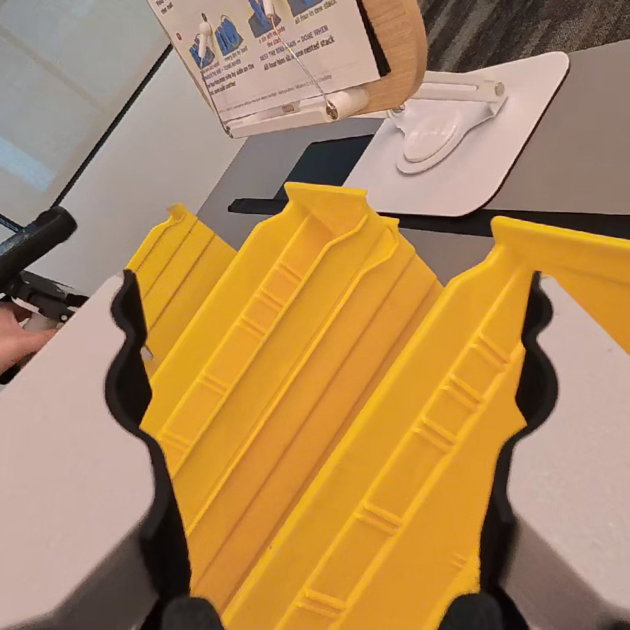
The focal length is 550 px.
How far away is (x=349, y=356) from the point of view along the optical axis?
0.311 metres

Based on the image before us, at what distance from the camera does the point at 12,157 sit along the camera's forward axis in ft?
9.179

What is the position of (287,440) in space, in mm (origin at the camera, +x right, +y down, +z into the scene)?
(-13, 70, 306)

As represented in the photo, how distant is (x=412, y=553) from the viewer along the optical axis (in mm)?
262

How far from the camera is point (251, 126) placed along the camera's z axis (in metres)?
0.469

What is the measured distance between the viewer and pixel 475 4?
7.679 feet

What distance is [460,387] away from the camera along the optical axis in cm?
25.1

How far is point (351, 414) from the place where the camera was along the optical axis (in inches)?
12.71

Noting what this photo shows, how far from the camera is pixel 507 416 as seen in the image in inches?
10.46

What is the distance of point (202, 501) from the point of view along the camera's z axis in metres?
0.294
